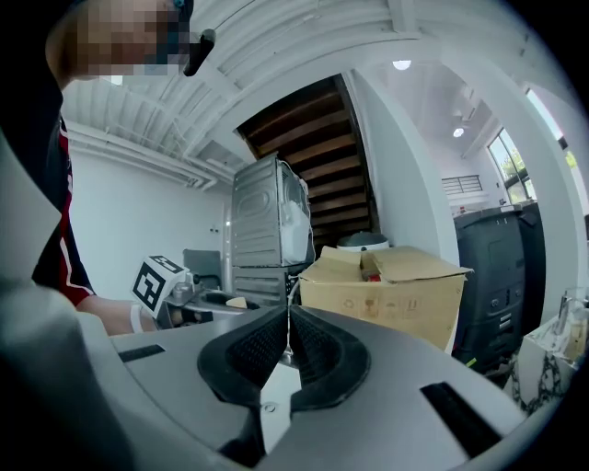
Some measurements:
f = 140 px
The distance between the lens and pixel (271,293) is 84.4 cm.
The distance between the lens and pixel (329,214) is 228.7 cm.
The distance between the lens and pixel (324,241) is 248.4 cm.
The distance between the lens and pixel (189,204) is 200.4 cm.
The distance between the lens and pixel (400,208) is 89.1 cm.
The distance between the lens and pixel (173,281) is 17.0 cm.
